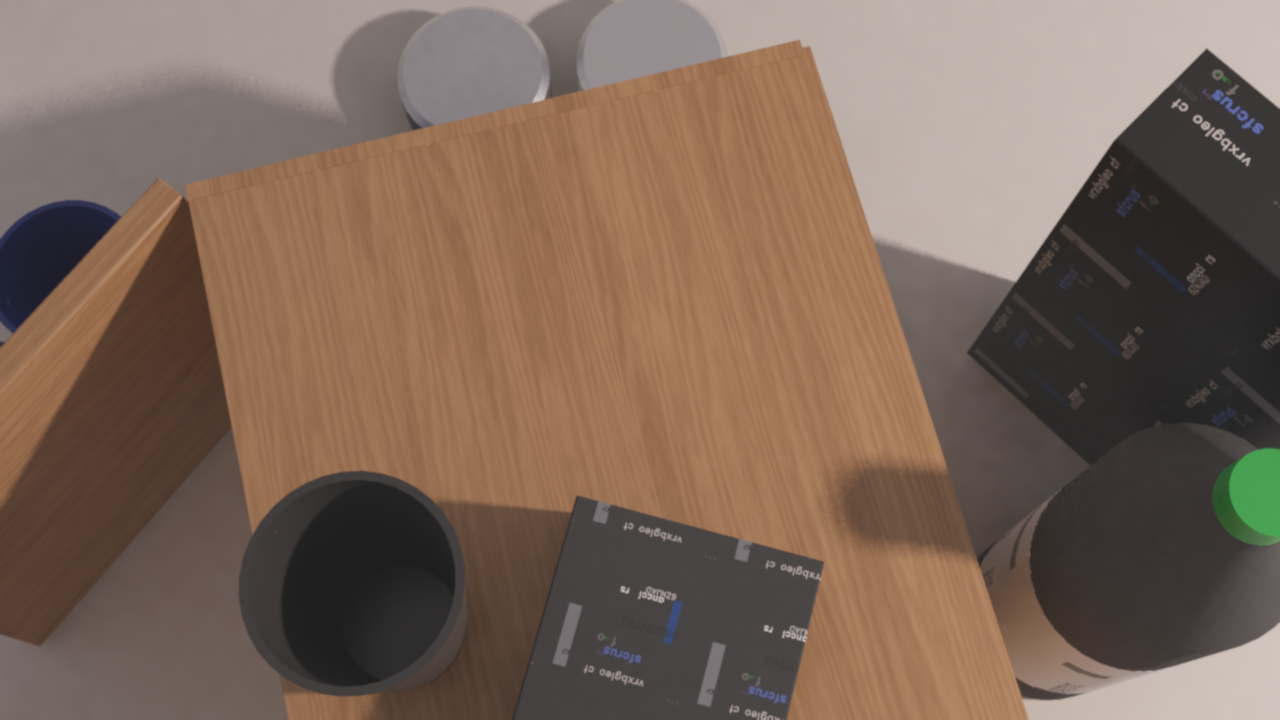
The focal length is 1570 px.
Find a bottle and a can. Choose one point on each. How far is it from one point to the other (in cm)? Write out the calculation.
Bottle: pixel (1141, 562), depth ≈ 57.0 cm
Can: pixel (471, 67), depth ≈ 87.0 cm
Gap across the image ≈ 36.3 cm
Depth gap = 87.0 - 57.0 = 30.0 cm
Distance = √(gap across the image² + depth gap²) = √(36.3² + 30.0²) = 47.1 cm
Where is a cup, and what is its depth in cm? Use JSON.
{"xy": [355, 586], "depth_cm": 59.0}
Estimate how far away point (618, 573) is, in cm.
56.3
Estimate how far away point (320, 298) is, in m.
0.63
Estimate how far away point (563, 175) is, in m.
0.65
